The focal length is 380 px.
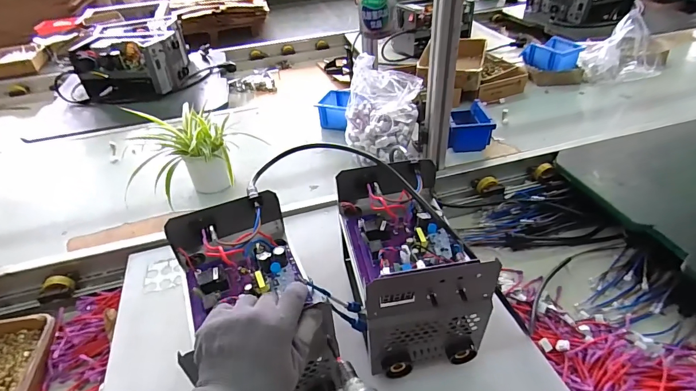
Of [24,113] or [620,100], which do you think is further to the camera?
[24,113]

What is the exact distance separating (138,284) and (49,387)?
19.4 centimetres

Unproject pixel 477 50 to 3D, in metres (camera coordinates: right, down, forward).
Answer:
(0.390, -0.437, 1.153)

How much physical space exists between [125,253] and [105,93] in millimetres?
815

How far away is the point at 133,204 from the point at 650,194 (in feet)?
3.36

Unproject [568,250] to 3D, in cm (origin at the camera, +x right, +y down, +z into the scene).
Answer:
(43.5, 10.8, 75.7)

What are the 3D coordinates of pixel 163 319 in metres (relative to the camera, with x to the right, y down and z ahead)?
(-0.300, 0.201, 0.623)

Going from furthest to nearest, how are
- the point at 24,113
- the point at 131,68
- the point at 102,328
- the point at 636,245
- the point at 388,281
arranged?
1. the point at 24,113
2. the point at 131,68
3. the point at 636,245
4. the point at 102,328
5. the point at 388,281

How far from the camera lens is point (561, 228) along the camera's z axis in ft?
2.64

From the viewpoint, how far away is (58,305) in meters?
0.71

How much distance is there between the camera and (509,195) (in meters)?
0.84

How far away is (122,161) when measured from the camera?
101.3 cm

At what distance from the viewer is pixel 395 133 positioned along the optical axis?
2.607 ft

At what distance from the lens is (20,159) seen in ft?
3.62

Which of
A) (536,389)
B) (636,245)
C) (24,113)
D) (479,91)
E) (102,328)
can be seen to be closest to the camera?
(536,389)

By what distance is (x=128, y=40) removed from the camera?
1253 millimetres

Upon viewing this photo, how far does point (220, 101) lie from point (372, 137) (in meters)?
0.66

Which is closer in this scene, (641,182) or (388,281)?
(388,281)

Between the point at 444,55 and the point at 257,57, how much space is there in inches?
46.25

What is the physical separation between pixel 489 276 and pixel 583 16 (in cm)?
155.9

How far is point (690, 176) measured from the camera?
0.72 metres

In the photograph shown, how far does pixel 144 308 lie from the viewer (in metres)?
0.63

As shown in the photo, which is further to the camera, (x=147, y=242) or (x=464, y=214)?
(x=464, y=214)
